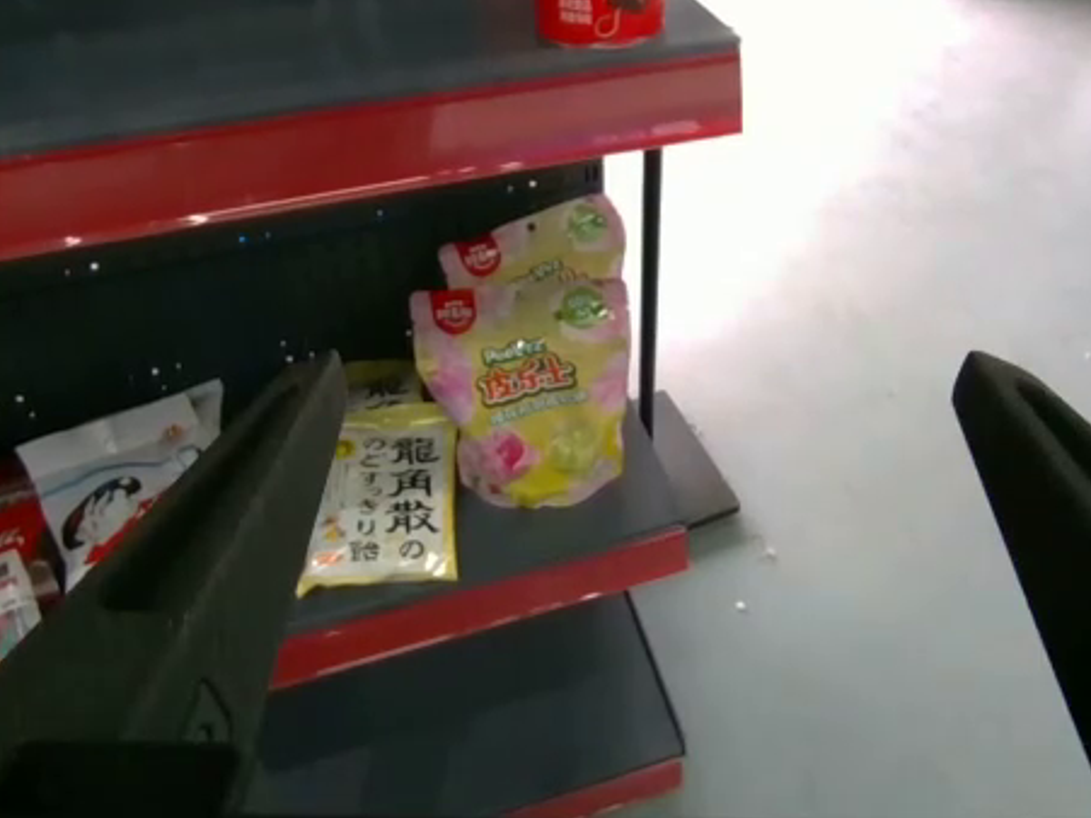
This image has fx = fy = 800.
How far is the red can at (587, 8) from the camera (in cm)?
38.7
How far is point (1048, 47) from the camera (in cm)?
251.6
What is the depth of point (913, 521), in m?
1.348
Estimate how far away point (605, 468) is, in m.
0.726
